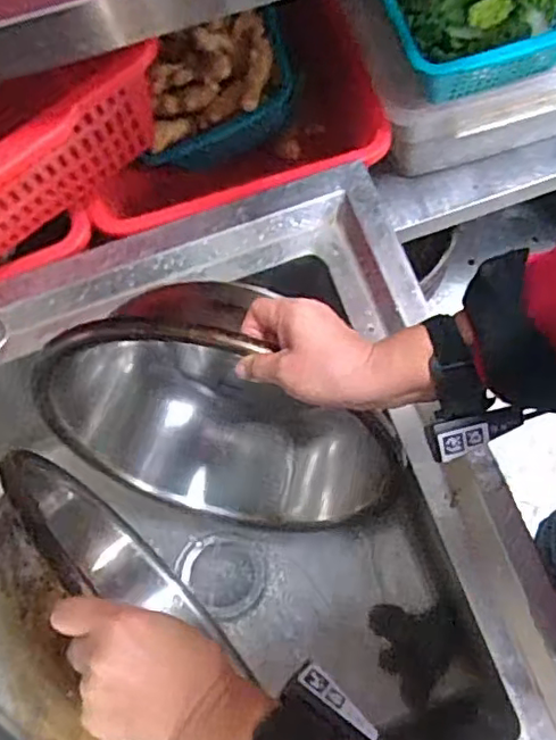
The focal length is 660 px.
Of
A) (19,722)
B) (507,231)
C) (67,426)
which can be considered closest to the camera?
(19,722)

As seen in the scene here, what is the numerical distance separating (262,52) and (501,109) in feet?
0.941

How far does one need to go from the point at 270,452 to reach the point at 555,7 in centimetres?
57.7

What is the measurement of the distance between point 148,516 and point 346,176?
19.10 inches

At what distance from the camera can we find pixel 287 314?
48.3cm

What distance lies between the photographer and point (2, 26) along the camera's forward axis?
48.0 cm

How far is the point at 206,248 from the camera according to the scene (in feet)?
2.369

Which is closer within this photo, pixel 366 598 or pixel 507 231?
pixel 366 598

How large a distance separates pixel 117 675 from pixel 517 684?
364 millimetres

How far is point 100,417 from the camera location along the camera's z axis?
0.744 m

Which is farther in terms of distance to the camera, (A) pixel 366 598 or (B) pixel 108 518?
(A) pixel 366 598

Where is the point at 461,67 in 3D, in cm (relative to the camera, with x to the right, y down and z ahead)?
(18.8, -29.5, 66.6)

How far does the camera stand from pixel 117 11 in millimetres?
497

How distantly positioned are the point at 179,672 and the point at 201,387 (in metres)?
0.432

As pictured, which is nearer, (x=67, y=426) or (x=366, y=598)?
(x=67, y=426)

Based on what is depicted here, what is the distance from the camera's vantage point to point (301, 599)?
83.8cm

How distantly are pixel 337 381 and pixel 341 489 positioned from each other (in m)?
0.287

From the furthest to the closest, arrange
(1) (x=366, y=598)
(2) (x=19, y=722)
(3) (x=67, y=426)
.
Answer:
1. (1) (x=366, y=598)
2. (3) (x=67, y=426)
3. (2) (x=19, y=722)

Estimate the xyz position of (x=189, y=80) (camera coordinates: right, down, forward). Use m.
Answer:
(-0.090, -0.326, 0.827)

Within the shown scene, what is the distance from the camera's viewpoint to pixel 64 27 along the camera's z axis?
503mm

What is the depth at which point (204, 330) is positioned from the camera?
0.522 m

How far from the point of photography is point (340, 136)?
0.954m

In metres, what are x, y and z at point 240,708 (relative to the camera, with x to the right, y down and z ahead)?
(-0.019, 0.201, 0.381)
